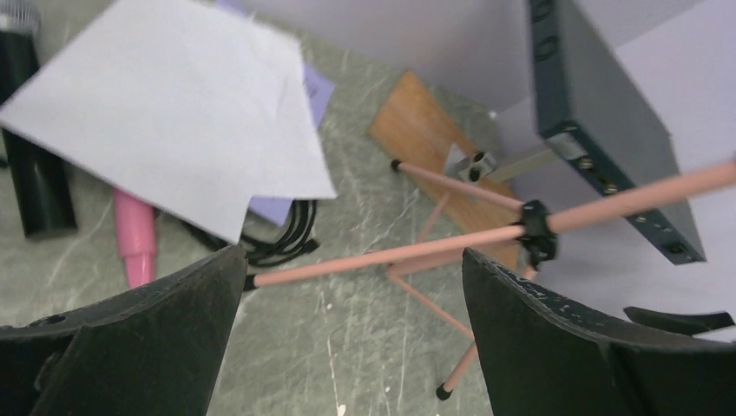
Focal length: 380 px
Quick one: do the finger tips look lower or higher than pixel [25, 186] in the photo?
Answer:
lower
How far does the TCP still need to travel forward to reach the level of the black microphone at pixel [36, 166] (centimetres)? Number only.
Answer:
14.3
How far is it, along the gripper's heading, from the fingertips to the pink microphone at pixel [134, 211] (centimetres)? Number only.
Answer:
13.8
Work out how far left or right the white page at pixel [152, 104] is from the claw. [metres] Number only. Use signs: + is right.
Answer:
-0.218
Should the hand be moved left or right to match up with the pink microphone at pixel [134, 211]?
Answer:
left
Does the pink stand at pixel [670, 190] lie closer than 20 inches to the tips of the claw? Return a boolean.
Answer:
true
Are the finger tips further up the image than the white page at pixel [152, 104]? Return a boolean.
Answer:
false
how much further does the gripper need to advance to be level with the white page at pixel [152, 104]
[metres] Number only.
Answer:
0.245
